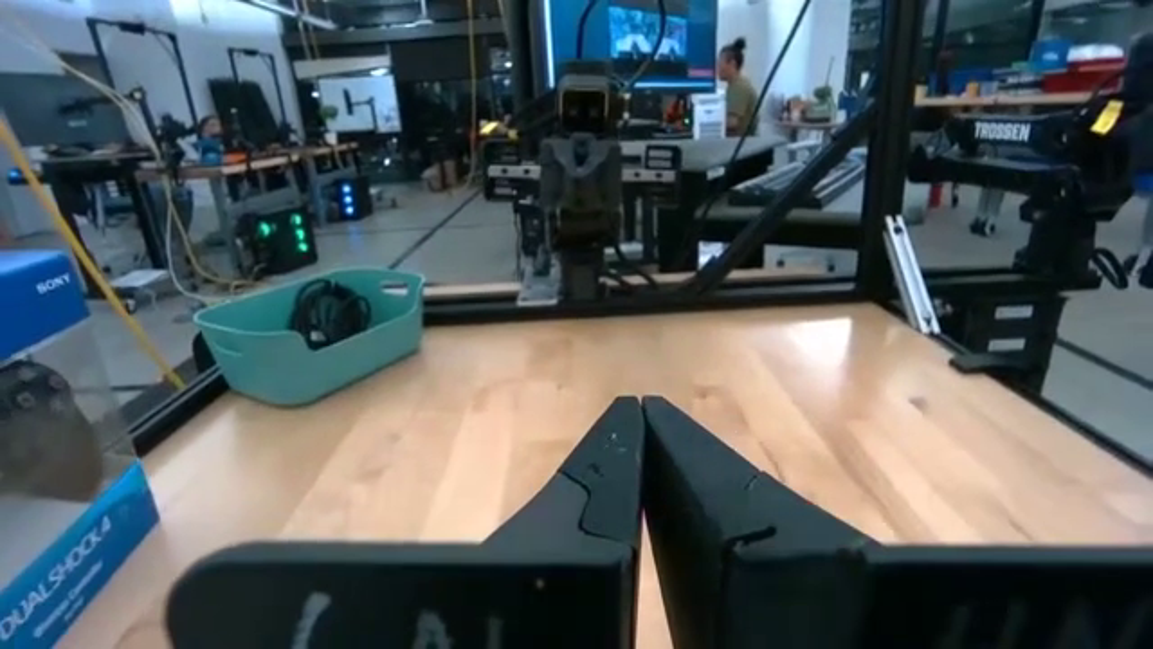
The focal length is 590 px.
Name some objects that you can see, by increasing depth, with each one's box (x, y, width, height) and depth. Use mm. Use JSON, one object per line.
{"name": "blue controller box", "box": [0, 251, 159, 398], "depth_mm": 297}
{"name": "teal plastic basket", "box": [195, 269, 228, 137], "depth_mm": 500}
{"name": "black coiled cable", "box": [288, 279, 83, 71], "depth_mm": 640}
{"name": "black keyboard", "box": [728, 159, 137, 50], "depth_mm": 986}
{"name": "computer monitor", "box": [0, 74, 130, 74], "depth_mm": 3357}
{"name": "red plastic bin", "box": [1041, 58, 85, 36], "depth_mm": 3442}
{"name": "black computer tower", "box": [236, 207, 83, 71], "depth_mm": 4479}
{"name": "computer monitor", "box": [207, 78, 72, 68], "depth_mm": 4604}
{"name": "black computer tower", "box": [333, 175, 40, 47], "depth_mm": 5402}

